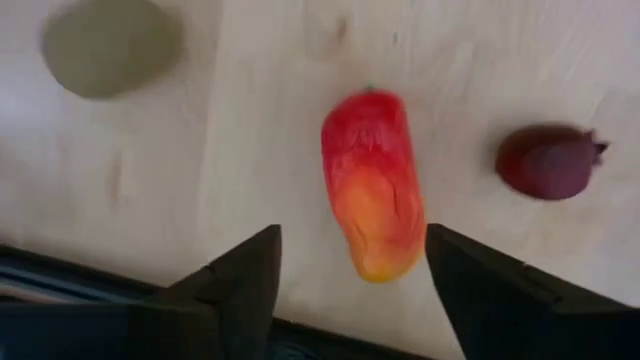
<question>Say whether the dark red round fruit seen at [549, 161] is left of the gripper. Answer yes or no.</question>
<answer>no</answer>
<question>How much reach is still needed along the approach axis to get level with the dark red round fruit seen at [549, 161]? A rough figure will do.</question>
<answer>7 centimeters or so.</answer>
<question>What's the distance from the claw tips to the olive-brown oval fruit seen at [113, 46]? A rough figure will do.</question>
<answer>roughly 16 centimeters</answer>
